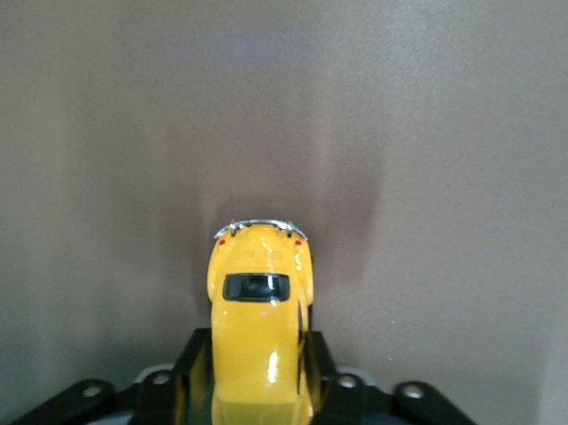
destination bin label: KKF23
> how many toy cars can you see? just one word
one
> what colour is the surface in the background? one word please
grey
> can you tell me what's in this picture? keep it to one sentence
a yellow toy car is held between the black fingers of a gripper, above a plain grey surface.
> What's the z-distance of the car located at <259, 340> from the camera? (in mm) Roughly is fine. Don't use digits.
One hundred thirty-six millimetres.
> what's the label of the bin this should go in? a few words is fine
bin KKF23
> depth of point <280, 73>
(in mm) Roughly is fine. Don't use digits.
One hundred fifty-seven millimetres.
